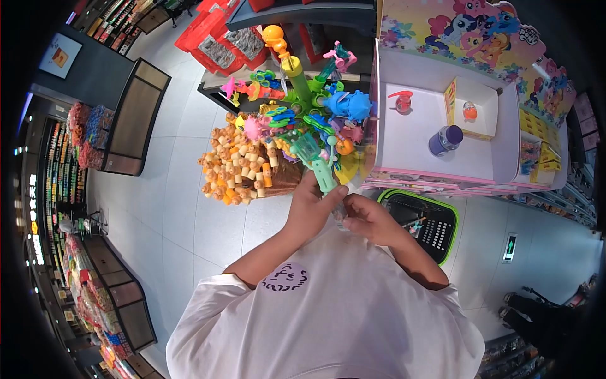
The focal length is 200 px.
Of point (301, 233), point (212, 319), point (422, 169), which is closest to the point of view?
point (212, 319)

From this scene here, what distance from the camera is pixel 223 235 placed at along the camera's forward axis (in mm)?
1546

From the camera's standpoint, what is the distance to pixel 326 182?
297mm

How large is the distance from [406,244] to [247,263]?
0.306 m

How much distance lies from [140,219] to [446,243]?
3123 millimetres

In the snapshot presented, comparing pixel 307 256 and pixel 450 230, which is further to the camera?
pixel 450 230

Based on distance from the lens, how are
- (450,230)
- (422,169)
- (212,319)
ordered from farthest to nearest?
1. (450,230)
2. (422,169)
3. (212,319)

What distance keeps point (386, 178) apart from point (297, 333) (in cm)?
68.7

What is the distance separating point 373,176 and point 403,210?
0.730 meters

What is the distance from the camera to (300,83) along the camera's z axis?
426 mm

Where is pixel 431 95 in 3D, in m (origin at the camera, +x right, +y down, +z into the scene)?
(0.379, -0.290, 0.483)

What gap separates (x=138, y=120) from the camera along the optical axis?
1.527m

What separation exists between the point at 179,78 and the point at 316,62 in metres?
2.416

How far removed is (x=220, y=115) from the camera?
163.3 cm

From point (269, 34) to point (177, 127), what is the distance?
1.982 m

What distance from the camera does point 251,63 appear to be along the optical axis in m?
0.638

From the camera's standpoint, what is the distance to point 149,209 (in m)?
1.681

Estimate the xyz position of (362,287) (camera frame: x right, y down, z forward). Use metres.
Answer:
(0.071, 0.143, 0.245)

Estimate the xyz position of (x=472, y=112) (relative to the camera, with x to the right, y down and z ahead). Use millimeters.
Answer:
(499, -232, 418)

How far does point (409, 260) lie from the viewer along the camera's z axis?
0.338m

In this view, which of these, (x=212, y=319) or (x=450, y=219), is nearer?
(x=212, y=319)

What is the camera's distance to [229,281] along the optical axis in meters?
0.322
